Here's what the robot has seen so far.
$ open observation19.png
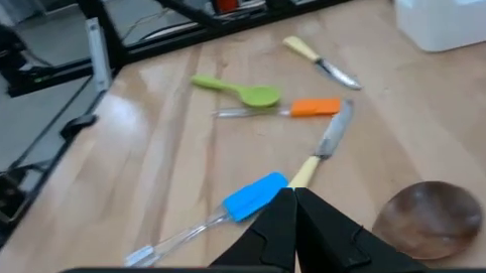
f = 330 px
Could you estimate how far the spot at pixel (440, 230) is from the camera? Roughly 8.0 in.
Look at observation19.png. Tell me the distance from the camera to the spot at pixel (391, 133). Roughly 12.5 in.
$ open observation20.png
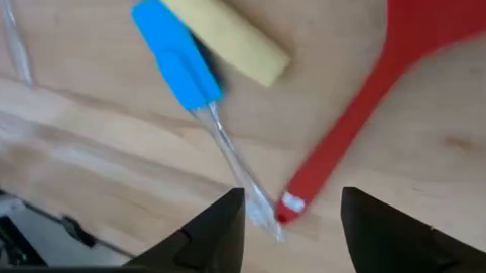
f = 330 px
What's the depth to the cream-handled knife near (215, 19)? Roughly 5.7 in.
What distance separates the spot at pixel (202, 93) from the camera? Roughly 7.0 in.
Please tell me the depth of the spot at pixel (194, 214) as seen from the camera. Roughly 10.8 in.
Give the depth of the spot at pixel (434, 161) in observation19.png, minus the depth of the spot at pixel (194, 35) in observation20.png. 4.2 in.
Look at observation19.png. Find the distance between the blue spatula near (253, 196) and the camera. Roughly 11.6 in.
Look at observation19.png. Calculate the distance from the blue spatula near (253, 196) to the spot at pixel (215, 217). Roughly 1.6 in.
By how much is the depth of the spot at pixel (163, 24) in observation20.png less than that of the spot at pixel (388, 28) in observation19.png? 13.4 in.
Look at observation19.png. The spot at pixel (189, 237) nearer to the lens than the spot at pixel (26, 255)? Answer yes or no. Yes.
